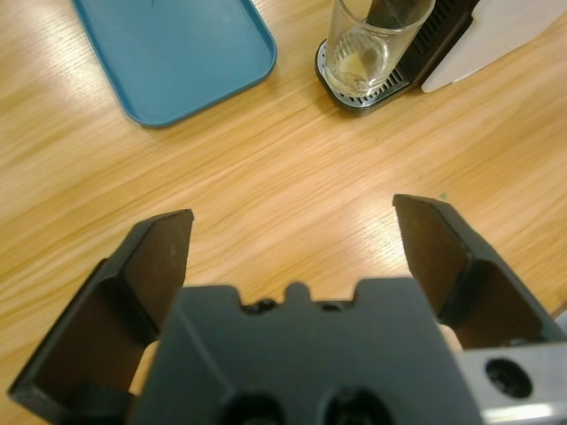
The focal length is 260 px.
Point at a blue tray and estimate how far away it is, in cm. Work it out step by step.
Position in the image: (174, 57)
Edge pixels: (101, 63), (274, 63)
Size in pixels = 274 − 101 = 173 px
Real size ≈ 18.2 cm
Distance = focal length × real size / size in pixels = 260 × 18.2 / 173 = 27.4 cm
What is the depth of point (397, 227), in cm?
27.5
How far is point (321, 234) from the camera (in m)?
0.270
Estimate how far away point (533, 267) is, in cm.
27.7
